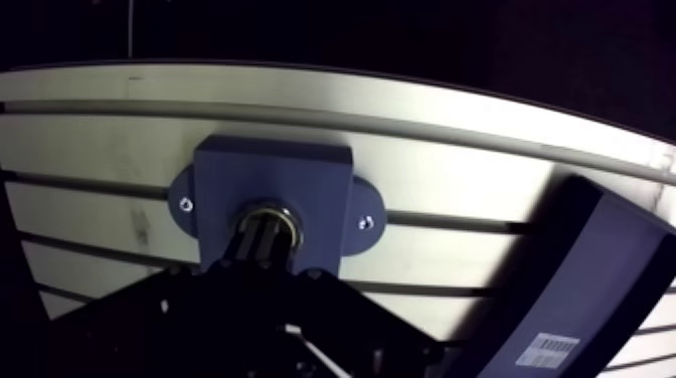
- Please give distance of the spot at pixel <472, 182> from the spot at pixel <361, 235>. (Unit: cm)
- I get 6.8 centimeters.
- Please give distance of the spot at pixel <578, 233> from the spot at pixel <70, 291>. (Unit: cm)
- I get 34.9 centimeters.
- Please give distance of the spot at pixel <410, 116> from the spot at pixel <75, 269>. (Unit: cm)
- I get 25.2 centimeters.
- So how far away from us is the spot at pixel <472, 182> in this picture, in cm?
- Around 20.2 centimeters.
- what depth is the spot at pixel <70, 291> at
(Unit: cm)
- Approximately 24.4 centimeters.
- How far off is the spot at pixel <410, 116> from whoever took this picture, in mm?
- The camera is 187 millimeters from the spot at pixel <410, 116>.
